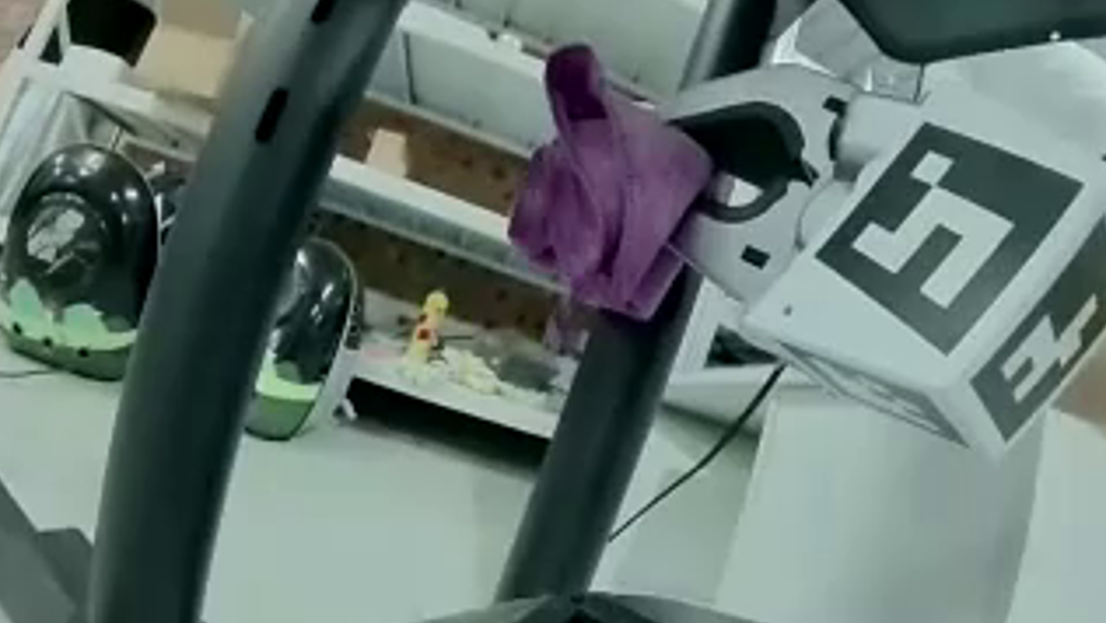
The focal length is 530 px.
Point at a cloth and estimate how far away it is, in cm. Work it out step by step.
Location: (607, 197)
Opposite edges: (572, 290), (634, 104)
Span in the image = sqrt((634 - 572)^2 + (290 - 104)^2) = 196 px
Physical span ≈ 7.8 cm
Depth = focal length * physical span / span in the image = 530 * 7.8 / 196 = 21.1 cm
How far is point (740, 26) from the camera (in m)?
0.277
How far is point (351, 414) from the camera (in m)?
1.204
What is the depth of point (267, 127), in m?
0.167
